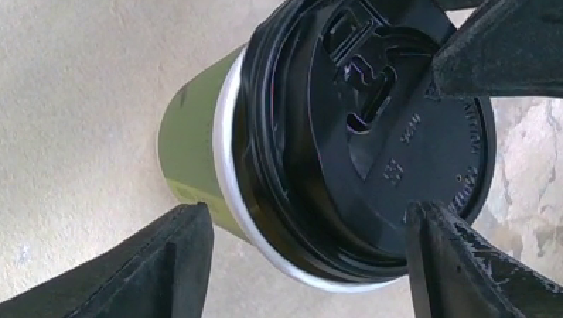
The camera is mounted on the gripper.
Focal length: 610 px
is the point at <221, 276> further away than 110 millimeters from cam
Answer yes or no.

Yes

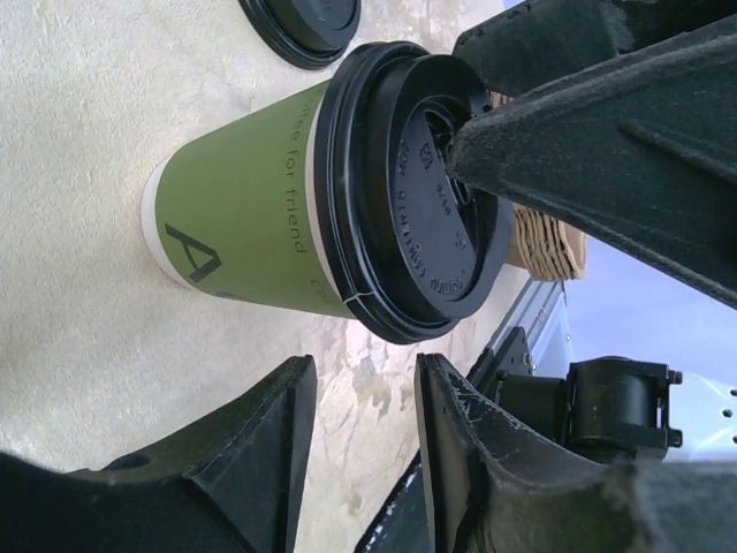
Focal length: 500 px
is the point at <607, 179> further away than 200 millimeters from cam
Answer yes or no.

No

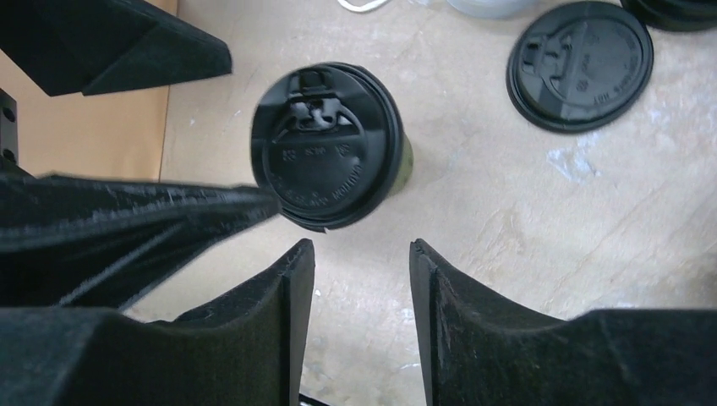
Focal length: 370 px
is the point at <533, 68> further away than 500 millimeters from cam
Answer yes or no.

No

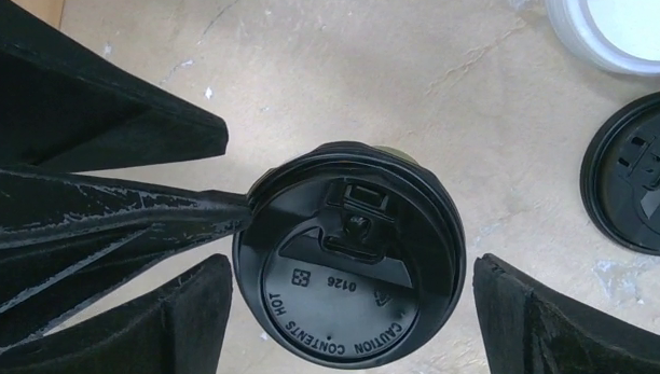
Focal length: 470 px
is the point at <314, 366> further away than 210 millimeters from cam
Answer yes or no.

Yes

